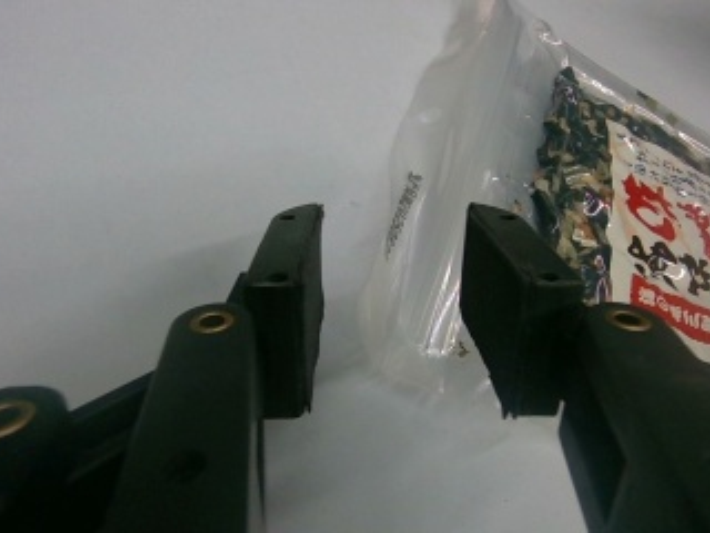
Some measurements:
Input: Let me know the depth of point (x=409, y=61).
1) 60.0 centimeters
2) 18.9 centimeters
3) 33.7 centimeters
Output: 2
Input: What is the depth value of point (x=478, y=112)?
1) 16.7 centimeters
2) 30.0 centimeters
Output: 1
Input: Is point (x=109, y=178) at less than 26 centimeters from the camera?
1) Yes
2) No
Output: 1
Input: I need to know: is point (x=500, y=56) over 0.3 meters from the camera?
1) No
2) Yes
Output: 1
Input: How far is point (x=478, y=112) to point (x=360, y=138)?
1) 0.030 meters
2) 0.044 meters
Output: 2
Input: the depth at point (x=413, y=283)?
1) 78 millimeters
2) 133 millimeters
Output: 2
